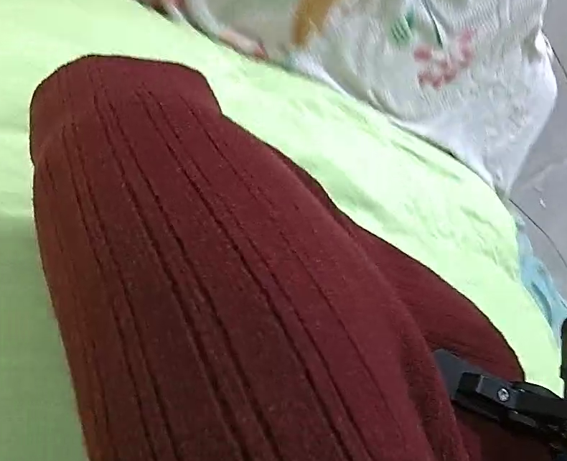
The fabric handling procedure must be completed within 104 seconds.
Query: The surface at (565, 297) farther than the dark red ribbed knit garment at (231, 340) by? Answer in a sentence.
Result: It's 170.8cm deeper.
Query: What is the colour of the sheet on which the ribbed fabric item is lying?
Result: Light green
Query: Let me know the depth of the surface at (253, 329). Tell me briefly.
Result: Depth: 7.9cm.
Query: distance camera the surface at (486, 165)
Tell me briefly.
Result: Around 85.5cm.
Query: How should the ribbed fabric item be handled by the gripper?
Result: It should be grasped gently by a fold and lifted slowly so that the knit is not snagged or stretched.
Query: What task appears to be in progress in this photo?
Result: A ribbed fabric item appears to be being manipulated, possibly to arrange or fold it.
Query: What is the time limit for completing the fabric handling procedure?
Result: 104 seconds
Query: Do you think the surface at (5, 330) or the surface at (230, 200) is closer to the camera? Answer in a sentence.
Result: It looks like the surface at (230, 200) is nearer.
